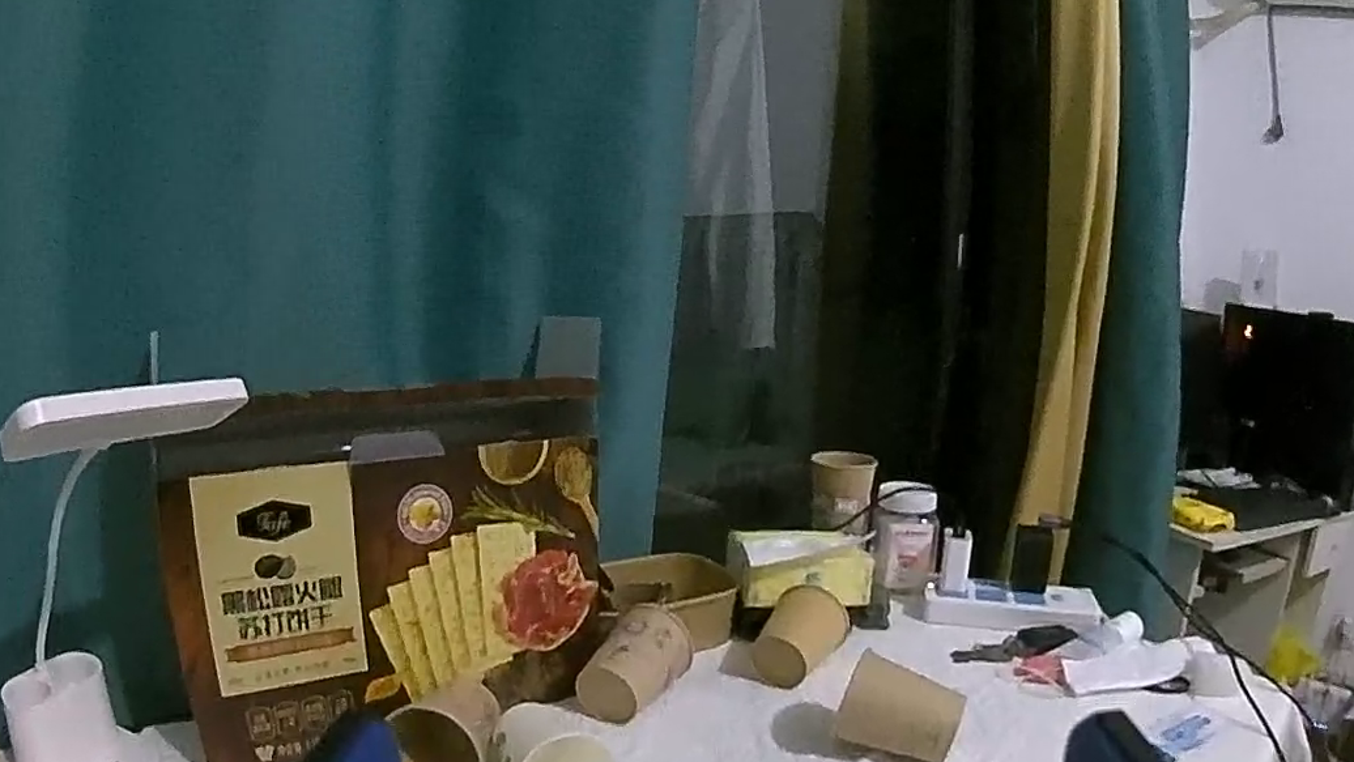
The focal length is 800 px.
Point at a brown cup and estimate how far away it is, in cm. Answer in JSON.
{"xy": [445, 736], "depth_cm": 50.1}
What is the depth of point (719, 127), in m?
1.601
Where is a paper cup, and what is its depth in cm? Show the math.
Position in the image: (807, 624)
Edges: (756, 674), (833, 597)
Span in pixels = √((833 - 756)² + (674 - 597)²) = 109 px
Actual span ≈ 9.6 cm
Distance = focal length · actual span / span in pixels = 800 · 9.6 / 109 = 70.5 cm
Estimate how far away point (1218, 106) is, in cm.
185.9
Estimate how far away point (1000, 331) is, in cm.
129.5
